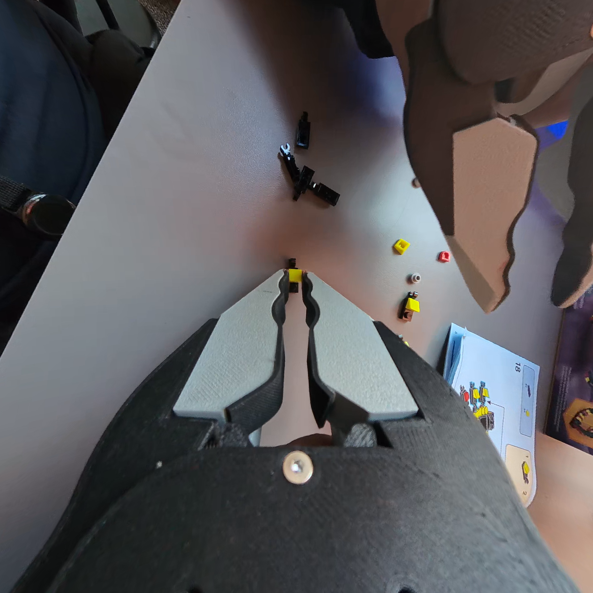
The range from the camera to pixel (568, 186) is 103 millimetres.
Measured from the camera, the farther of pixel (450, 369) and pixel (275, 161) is pixel (450, 369).
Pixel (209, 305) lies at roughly 151 millimetres from the camera.
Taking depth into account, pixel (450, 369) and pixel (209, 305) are 179 millimetres apart.
